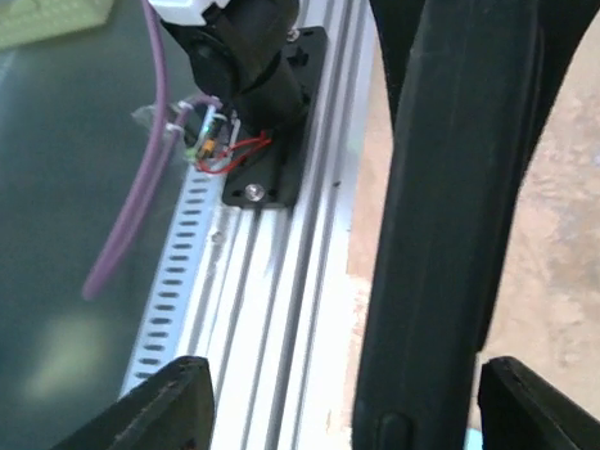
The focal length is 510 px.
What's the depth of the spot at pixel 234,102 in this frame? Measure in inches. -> The spot at pixel 234,102 sits about 16.7 in away.
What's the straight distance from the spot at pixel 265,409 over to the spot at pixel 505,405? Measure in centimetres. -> Somewhere around 30.5 cm.
